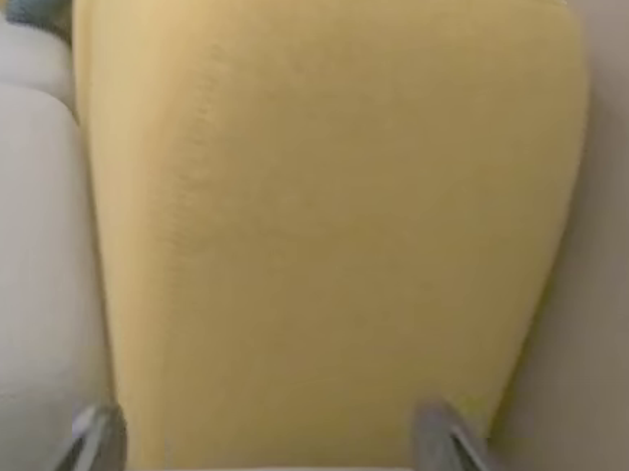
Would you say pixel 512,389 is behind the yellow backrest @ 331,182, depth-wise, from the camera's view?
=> yes
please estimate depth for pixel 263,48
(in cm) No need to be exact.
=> 44 cm
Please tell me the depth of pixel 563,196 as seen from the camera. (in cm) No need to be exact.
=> 52 cm
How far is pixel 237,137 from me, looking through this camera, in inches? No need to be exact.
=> 17 in
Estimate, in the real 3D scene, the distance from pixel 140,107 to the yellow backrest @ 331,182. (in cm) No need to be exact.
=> 15 cm
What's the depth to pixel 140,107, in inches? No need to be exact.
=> 20 in
